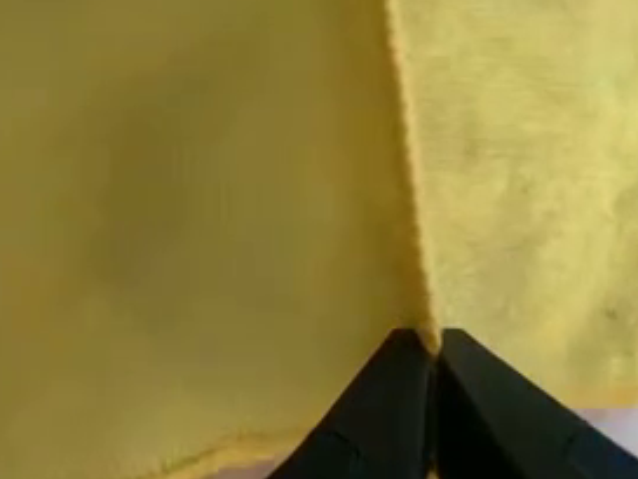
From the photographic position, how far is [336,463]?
67 millimetres

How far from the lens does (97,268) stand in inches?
5.79

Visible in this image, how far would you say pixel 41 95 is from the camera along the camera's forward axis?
5.85 inches

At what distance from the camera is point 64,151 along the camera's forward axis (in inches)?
5.83

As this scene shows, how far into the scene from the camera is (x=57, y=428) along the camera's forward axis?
14.7 centimetres

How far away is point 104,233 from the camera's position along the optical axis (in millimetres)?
147

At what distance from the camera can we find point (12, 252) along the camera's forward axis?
14.9 cm

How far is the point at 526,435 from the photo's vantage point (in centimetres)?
7.2

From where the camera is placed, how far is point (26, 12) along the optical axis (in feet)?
0.49

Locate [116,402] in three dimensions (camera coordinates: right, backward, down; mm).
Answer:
(-38, -146, 31)

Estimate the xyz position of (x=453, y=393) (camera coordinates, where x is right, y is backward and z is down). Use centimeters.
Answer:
(1.5, -8.5, 1.7)

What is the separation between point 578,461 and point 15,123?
124 mm

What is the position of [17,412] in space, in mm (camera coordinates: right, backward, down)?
(-57, -147, 33)
